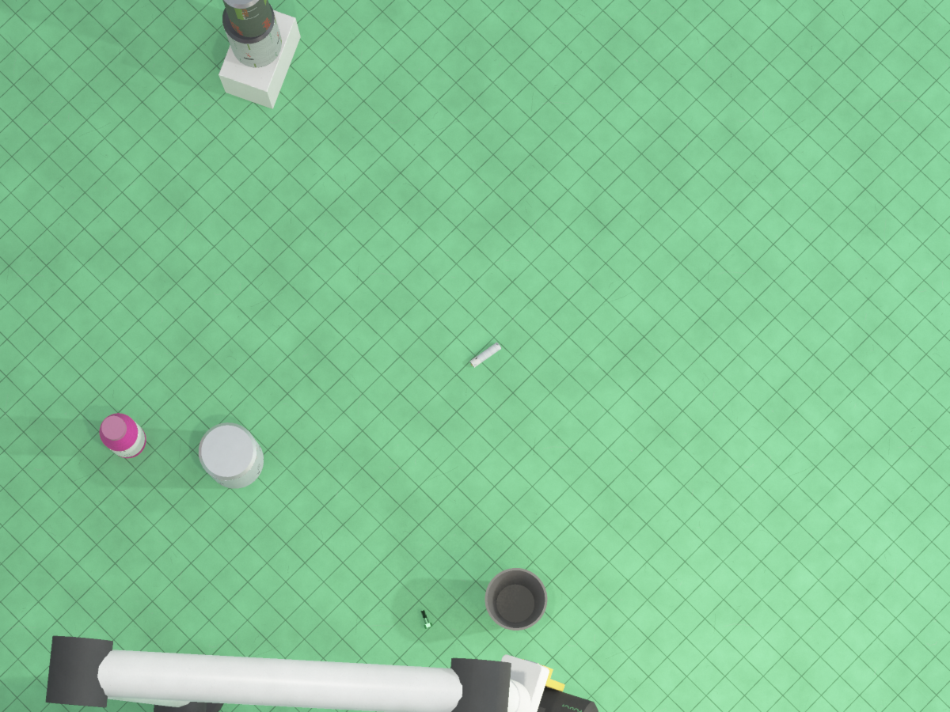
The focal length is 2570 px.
(1) Depth estimate for the cup seen at x=515, y=599, please.
1. 1.83m 2. 3.34m
Solution: 2
(2) How far away does the surface at x=416, y=659 sit from the point where this was shot?
1. 3.33m 2. 1.60m 3. 0.77m
Solution: 1
(3) Checking: how far is the bottle seen at x=123, y=435 from my camera right now?
1. 3.25m 2. 2.21m 3. 4.78m 4. 1.50m
Solution: 1
(4) Give the 3D distance separating the can seen at x=231, y=455 and the battery seen at x=485, y=354.
1. 0.37m 2. 1.69m 3. 0.79m
Solution: 1
(5) i need the depth for the can seen at x=231, y=455
1. 3.26m 2. 1.70m
Solution: 1
